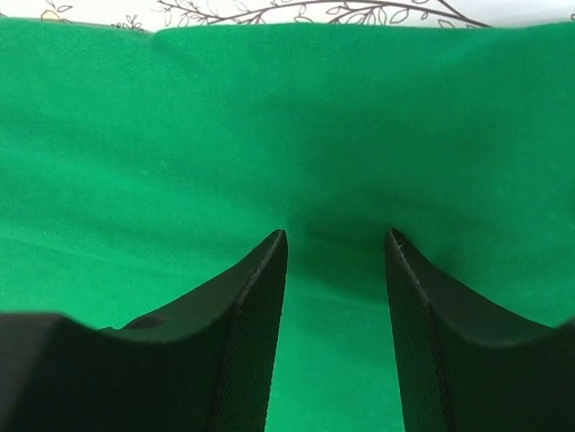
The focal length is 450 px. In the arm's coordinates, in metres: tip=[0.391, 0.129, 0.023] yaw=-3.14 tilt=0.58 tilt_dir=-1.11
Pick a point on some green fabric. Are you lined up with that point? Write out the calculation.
Green fabric: pixel (531, 154)
Spot straight below the gripper: (339, 232)
Offset right in the picture ≈ 0.057 m
Offset up in the picture ≈ 0.035 m
Picture right, in the arm's axes = (cos(yaw), sin(yaw)) = (cos(-3.14), sin(-3.14)) = (-1.000, -0.002)
Picture up, in the arm's axes = (-sin(yaw), cos(yaw)) = (0.002, -1.000)
Move = offset right × picture right + offset up × picture up = 0.057 × (-1.000, -0.002) + 0.035 × (0.002, -1.000) = (-0.057, -0.035) m
Target = tip + move = (0.391, 0.129) + (-0.057, -0.035) = (0.334, 0.094) m
Distance to move = √((-0.057)² + (-0.035)²) = 0.067 m
Lined up (within 0.02 m)? 0.067 ≥ 0.02, so no
